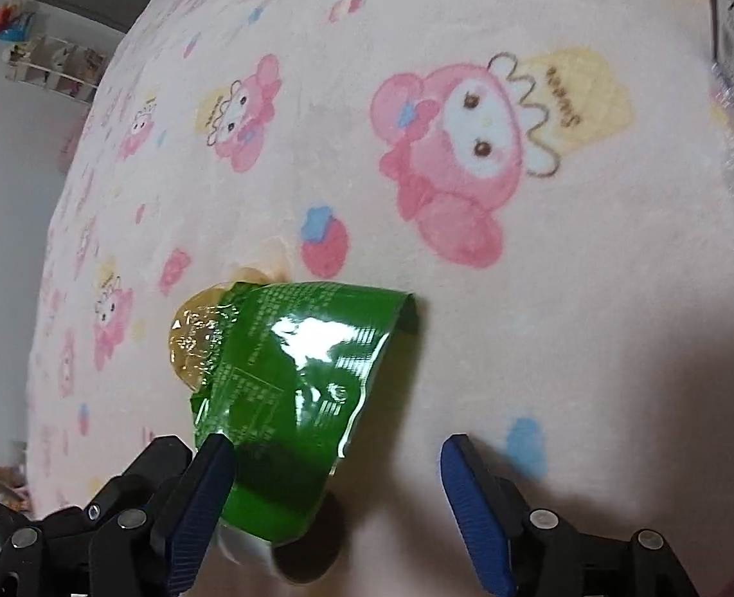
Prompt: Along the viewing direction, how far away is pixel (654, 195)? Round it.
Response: 9 cm

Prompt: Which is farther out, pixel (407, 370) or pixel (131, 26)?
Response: pixel (131, 26)

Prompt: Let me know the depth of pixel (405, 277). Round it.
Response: 14 cm

